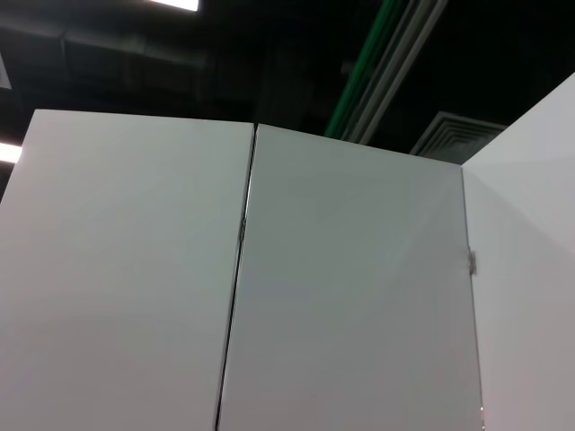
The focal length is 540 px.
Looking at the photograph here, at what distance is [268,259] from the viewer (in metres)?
0.89

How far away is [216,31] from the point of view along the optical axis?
11.112 feet

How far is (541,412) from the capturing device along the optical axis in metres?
0.73

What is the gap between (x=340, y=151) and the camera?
100.9 centimetres

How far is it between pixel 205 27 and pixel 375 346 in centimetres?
292.8

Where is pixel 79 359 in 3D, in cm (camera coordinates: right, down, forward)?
(-30.2, 20.1, 77.3)

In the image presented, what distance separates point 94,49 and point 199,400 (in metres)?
3.25

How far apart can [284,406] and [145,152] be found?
491 mm

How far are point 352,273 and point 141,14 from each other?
9.559 feet

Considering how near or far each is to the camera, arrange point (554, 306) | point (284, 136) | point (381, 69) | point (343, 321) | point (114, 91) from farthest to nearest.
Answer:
point (114, 91), point (381, 69), point (284, 136), point (343, 321), point (554, 306)

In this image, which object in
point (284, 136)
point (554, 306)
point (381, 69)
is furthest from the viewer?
point (381, 69)

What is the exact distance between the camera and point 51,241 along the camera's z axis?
0.86 metres

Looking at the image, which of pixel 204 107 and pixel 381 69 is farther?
pixel 204 107

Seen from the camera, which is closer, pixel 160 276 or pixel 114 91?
pixel 160 276

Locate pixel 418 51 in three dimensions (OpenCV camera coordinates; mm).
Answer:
(614, -817, 2699)

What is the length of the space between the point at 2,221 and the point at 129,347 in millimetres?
295

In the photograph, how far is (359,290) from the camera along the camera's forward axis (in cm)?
89.1

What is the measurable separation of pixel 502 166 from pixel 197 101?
3.26m

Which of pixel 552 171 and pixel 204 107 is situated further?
pixel 204 107

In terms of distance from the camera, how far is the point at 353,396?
0.82m

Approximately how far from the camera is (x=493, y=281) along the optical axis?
87.8 centimetres

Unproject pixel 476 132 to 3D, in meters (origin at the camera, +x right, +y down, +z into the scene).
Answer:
(1.038, -0.482, 3.107)

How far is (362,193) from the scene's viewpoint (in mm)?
974
